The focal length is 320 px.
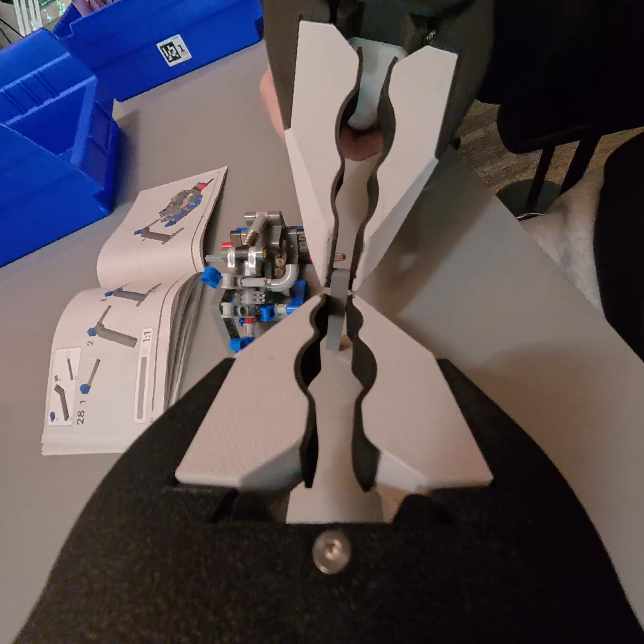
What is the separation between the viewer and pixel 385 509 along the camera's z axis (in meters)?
0.146

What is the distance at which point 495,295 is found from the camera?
18.2 centimetres

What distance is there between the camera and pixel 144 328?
22.7 centimetres

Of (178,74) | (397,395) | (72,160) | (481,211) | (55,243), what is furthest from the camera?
(178,74)

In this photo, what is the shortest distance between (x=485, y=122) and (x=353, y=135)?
4.899ft

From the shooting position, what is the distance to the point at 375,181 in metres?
0.135

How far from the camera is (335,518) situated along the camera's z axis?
15.4 cm

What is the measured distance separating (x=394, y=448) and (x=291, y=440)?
2.3cm

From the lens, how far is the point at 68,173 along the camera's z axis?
0.305 metres

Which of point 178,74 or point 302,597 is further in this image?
point 178,74

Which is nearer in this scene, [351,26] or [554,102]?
[351,26]

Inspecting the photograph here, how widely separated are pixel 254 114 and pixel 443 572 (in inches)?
16.67

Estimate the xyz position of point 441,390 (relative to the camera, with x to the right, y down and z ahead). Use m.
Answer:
(0.032, 0.019, 0.083)

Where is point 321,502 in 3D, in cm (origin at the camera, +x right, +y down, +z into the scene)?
(0.1, 9.3, 15.9)

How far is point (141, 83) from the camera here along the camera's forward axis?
55.4cm

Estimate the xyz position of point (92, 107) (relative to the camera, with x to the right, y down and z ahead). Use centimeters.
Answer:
(-25.1, -23.6, 37.3)

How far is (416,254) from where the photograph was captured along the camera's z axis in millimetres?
213

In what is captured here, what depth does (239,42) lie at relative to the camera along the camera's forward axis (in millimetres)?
522

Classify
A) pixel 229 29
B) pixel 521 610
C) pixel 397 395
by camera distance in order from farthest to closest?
pixel 229 29
pixel 397 395
pixel 521 610

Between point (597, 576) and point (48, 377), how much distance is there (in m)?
0.339

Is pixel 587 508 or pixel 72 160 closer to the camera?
pixel 587 508

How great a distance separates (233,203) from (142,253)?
0.295ft
